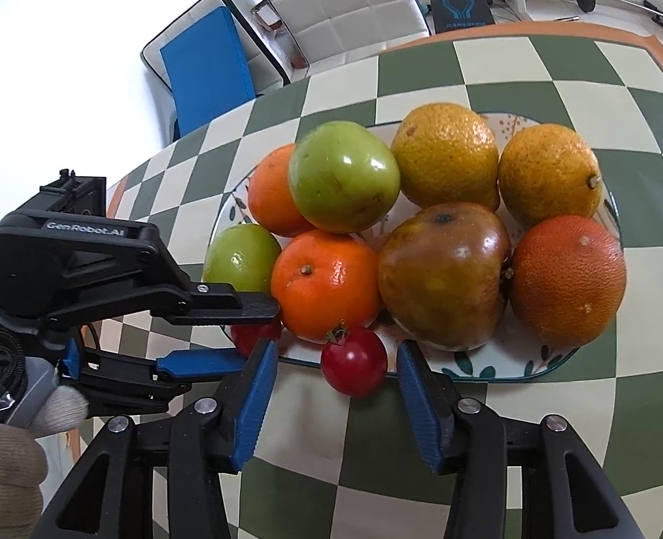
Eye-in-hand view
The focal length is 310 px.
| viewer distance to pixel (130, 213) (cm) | 40.9 |
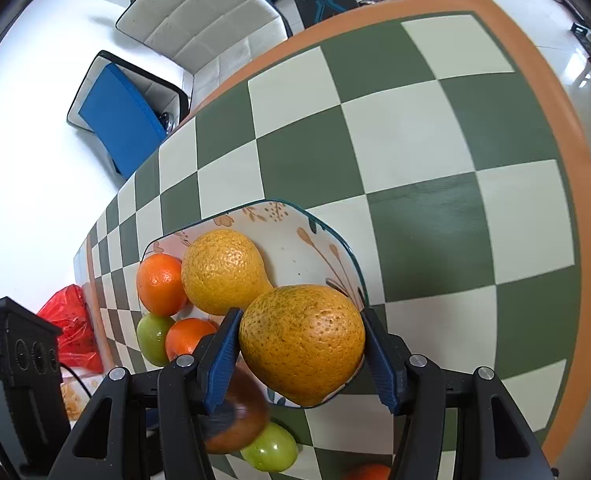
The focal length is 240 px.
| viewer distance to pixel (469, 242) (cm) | 12.6 |
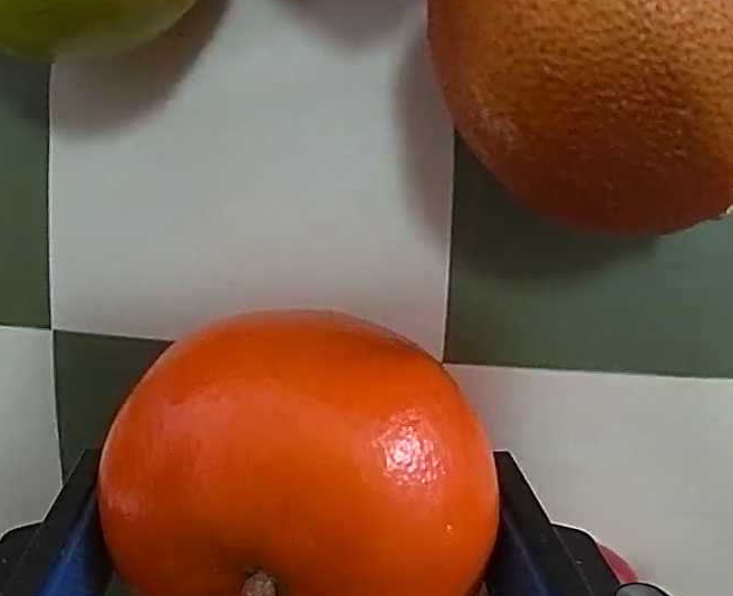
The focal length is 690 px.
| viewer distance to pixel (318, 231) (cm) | 12.4 |
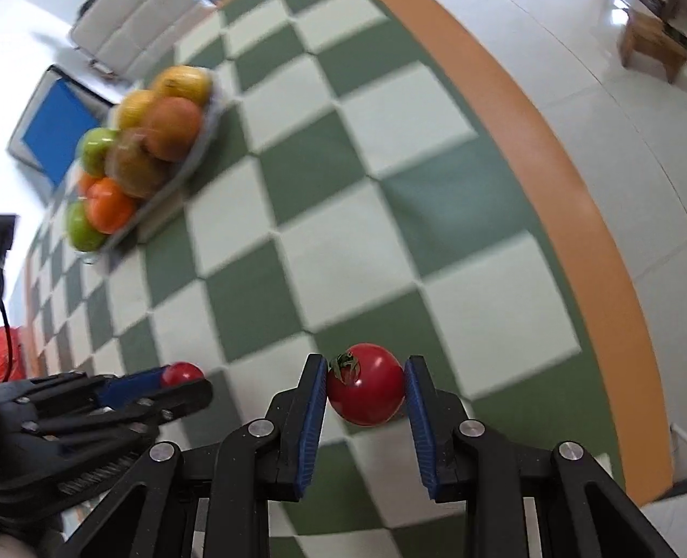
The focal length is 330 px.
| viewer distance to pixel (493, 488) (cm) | 5.2 |
